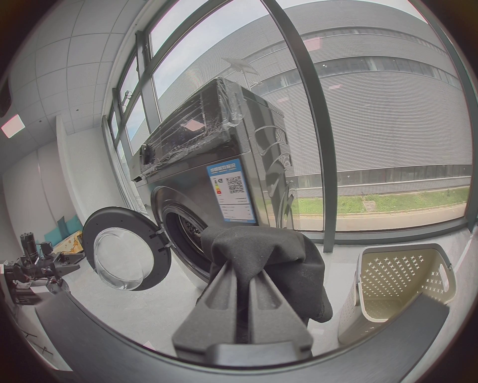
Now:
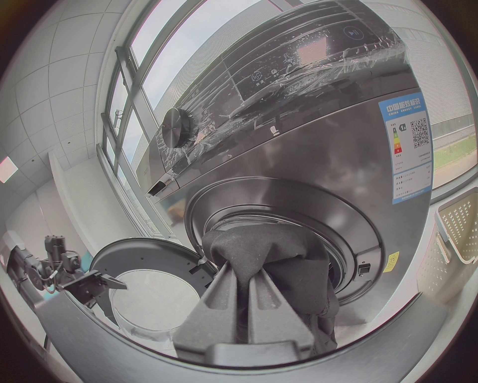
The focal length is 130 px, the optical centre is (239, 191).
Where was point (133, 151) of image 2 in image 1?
[135, 131]
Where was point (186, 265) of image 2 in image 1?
[148, 232]
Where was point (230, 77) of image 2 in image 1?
[161, 142]
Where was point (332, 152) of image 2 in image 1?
[192, 186]
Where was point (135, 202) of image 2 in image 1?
[128, 177]
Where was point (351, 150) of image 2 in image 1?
[198, 188]
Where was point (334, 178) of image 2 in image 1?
[195, 198]
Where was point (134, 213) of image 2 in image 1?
[125, 187]
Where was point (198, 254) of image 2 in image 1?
[157, 227]
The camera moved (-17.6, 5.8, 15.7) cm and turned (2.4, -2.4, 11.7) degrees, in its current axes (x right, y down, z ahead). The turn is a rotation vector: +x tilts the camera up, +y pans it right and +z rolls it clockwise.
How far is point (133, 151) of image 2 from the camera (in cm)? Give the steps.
Match in image 1: (135, 131)
Lens distortion: too large to triangulate
Estimated depth: about 162.7 cm
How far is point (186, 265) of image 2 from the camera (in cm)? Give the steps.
Match in image 1: (148, 232)
Lens distortion: too large to triangulate
Estimated depth: about 31.8 cm
